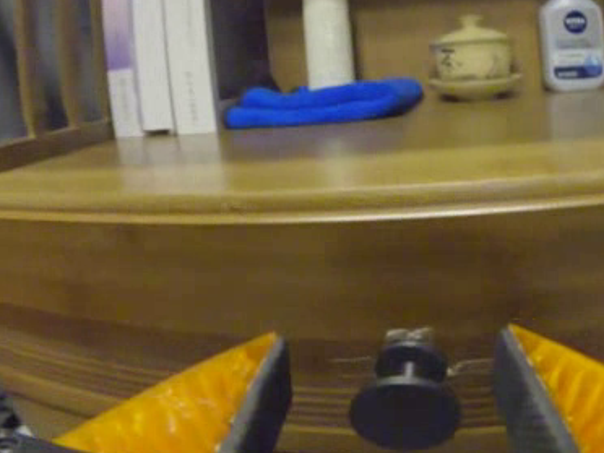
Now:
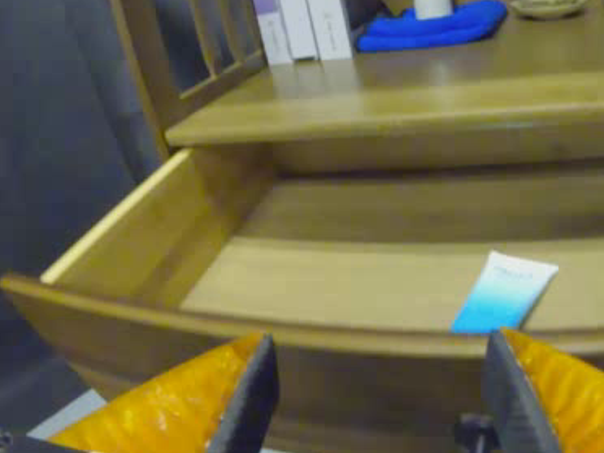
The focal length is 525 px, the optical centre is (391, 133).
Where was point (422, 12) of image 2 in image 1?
[316, 84]
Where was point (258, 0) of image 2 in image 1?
[111, 52]
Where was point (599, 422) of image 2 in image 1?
on the gripper
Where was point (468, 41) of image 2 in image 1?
[371, 117]
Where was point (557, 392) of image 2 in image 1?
on the gripper
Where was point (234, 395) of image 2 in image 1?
on the gripper
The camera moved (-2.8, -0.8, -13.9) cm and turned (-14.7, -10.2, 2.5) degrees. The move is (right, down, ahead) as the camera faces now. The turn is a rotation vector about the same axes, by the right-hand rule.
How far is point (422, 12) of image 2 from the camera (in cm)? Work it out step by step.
Match in image 1: (316, 84)
Lens distortion: too large to triangulate
Depth by eye ≈ 61.0 cm
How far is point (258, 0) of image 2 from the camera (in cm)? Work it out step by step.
Match in image 1: (111, 52)
Lens distortion: too large to triangulate
Depth by eye ≈ 53.4 cm
